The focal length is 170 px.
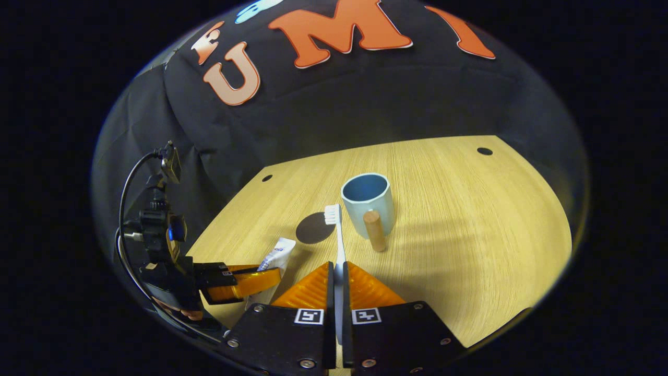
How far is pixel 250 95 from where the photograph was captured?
19.09 inches

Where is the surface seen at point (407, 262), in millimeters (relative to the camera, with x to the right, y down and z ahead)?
(122, 106, 243)

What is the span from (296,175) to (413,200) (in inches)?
16.44

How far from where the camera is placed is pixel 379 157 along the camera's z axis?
1.678 ft

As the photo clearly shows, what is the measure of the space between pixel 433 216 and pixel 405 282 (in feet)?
0.506

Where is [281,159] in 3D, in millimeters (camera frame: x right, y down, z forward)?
(-228, -233, 745)

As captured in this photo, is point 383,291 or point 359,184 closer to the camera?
point 383,291

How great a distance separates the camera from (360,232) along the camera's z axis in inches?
11.93

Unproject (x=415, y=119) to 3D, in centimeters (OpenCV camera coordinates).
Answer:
(27.8, -31.9, 46.0)

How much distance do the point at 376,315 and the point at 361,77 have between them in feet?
1.932

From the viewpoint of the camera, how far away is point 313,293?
0.097 meters

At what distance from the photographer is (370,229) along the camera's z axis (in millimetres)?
226

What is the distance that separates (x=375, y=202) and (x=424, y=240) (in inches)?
4.92

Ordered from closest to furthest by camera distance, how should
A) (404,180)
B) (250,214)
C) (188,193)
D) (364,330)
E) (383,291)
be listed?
(364,330)
(383,291)
(404,180)
(250,214)
(188,193)

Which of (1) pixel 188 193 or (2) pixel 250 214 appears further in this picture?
(1) pixel 188 193

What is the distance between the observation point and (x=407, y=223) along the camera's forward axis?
0.301 metres

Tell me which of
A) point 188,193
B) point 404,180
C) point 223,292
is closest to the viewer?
point 223,292

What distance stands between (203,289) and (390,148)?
63.0 centimetres

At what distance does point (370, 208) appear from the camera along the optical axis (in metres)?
0.243

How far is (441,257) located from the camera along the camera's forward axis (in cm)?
22.3

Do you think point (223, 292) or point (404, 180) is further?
point (404, 180)

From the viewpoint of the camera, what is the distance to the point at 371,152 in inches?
21.78

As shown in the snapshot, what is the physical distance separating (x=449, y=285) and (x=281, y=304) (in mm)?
238
